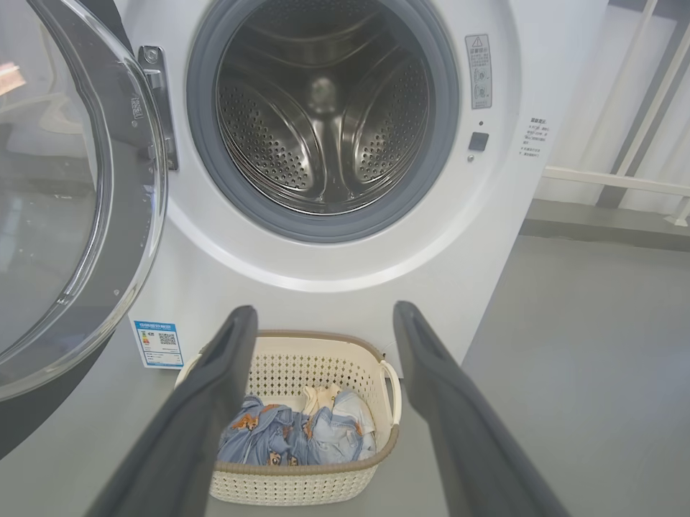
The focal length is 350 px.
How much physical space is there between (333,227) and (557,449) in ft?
1.704

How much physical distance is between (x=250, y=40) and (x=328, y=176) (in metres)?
0.187

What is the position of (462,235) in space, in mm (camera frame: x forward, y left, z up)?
(494, -163, 31)

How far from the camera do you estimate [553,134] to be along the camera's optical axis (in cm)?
42.7

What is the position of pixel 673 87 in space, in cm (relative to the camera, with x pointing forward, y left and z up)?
(115.0, -110.5, 57.7)

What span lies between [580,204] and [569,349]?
96.5 cm

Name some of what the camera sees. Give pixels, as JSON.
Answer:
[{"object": "door", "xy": [5, 215]}]

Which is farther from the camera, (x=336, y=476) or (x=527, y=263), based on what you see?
(x=527, y=263)

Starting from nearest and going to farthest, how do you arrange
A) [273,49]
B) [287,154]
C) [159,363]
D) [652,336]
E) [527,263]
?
[273,49]
[287,154]
[159,363]
[652,336]
[527,263]

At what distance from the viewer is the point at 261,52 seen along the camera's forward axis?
0.388 m

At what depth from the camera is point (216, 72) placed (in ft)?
1.248

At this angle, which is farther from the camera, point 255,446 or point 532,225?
point 532,225

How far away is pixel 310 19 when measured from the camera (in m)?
0.369

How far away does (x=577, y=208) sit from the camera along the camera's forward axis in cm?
146.0

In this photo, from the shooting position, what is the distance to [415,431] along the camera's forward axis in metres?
0.584

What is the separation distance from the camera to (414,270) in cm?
52.1

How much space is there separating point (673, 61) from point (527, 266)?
82.2cm

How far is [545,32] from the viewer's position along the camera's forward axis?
36.7cm
